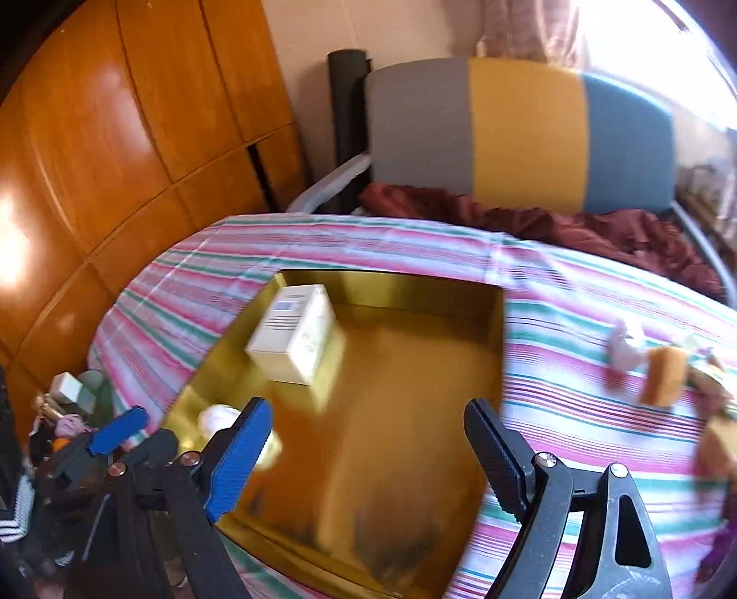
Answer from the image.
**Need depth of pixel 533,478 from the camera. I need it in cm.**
6.3

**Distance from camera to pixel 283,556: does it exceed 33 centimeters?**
no

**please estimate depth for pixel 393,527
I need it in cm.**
17.0

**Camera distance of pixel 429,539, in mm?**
158

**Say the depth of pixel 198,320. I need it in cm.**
40.2

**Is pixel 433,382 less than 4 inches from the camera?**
no

